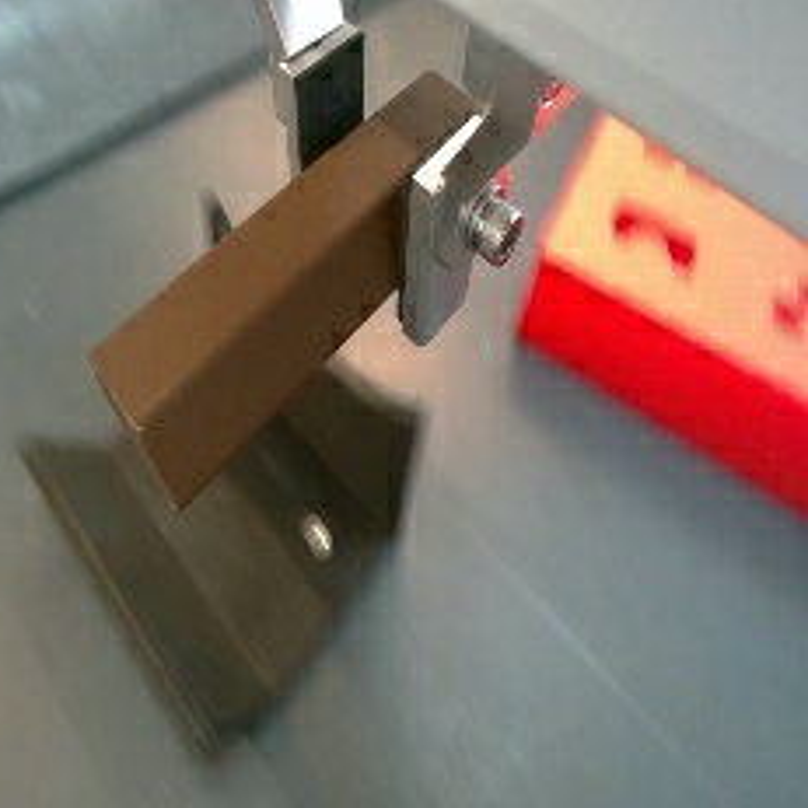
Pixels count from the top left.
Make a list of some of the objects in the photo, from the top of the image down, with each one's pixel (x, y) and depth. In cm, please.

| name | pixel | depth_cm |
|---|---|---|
| red block | [652, 285] | 26.3 |
| dark metal bracket | [225, 599] | 22.2 |

